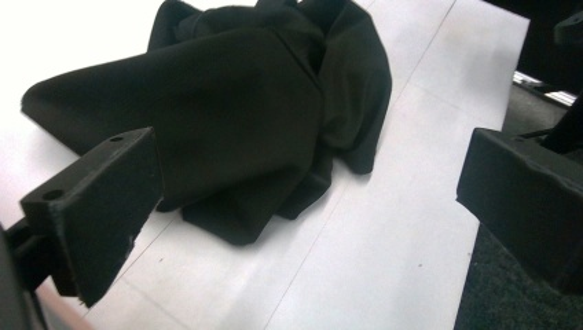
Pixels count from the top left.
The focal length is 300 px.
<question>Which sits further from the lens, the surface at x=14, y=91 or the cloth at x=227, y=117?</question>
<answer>the surface at x=14, y=91</answer>
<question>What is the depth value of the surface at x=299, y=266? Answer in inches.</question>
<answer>8.1 inches</answer>
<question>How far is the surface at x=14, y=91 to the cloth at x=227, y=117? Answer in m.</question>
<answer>0.197 metres</answer>
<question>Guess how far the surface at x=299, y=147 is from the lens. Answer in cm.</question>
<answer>18.7 centimetres</answer>
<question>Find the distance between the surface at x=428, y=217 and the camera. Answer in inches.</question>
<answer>9.5 inches</answer>
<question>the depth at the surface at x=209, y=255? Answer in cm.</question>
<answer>20.1 centimetres</answer>
